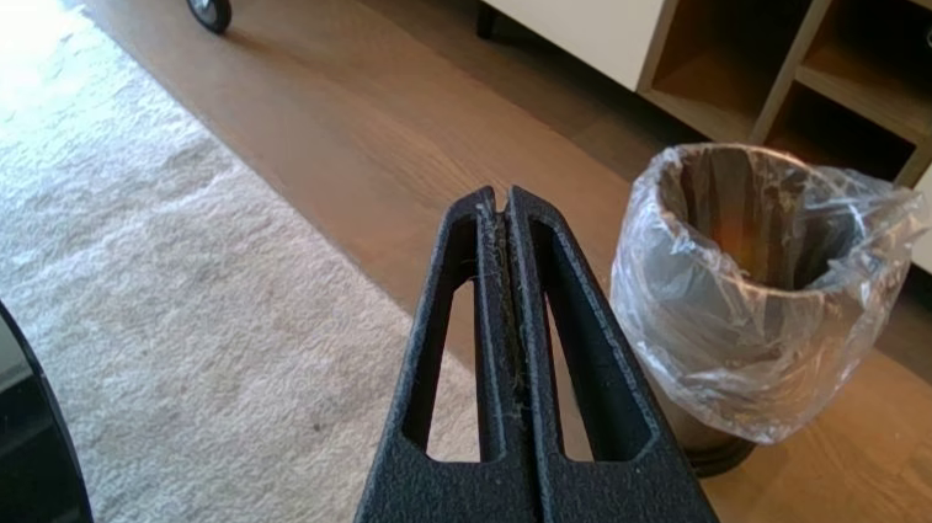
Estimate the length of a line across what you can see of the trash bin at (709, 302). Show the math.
Real size ≈ 22.6 cm
Endpoints: (613, 275), (868, 348)
Apparent size = √((868 - 613)² + (348 - 275)²) = 265 px
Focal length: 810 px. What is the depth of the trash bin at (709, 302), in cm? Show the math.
Distance from the camera = focal length · real size / apparent size = 810 · 22.6 / 265 = 69.1 cm
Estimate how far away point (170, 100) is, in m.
1.295
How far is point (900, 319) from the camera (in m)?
1.072
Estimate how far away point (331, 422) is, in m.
0.920
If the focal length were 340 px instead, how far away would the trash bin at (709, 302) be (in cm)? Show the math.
Distance from the camera = focal length · real size / apparent size = 340 · 22.6 / 265 = 29.0 cm
